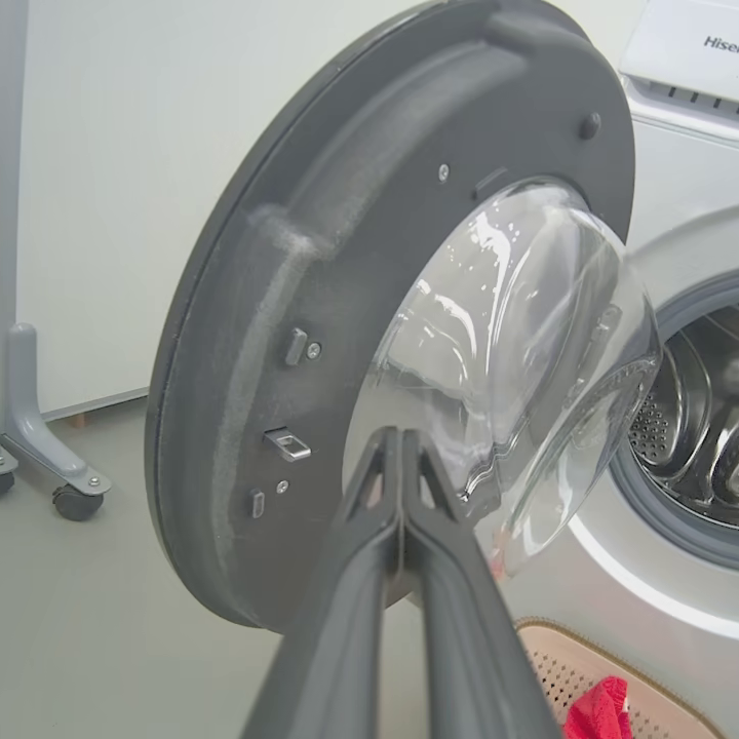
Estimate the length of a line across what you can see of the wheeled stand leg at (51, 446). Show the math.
Actual size ≈ 27.0 cm
Edges: (7, 356), (87, 518)
Apparent size = √((87 − 7)² + (518 − 356)²) = 181 px
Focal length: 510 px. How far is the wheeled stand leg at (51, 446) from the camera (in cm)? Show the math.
Distance from the camera = focal length × actual size / apparent size = 510 × 27.0 / 181 = 76.1 cm
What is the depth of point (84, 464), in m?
0.755
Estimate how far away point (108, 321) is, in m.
0.818
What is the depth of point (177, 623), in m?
0.620
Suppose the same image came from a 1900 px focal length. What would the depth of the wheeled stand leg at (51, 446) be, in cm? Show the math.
Distance from the camera = focal length × actual size / apparent size = 1900 × 27.0 / 181 = 283.4 cm
